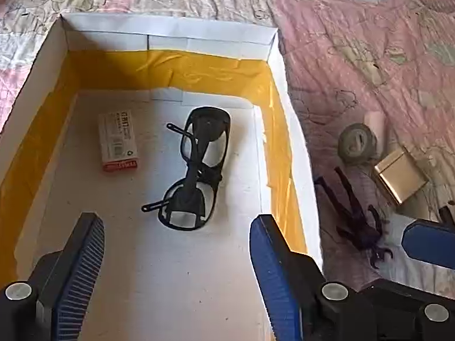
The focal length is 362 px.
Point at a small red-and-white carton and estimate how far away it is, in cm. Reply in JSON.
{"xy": [119, 139], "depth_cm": 38.2}
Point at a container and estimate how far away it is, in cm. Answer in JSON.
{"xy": [35, 107], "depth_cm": 31.2}
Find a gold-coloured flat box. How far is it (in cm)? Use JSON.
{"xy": [403, 176], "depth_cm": 32.8}
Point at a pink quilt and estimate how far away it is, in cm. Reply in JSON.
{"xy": [411, 48], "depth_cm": 54.1}
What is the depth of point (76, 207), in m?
0.346
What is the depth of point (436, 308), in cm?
6.2
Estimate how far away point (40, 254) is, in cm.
31.3
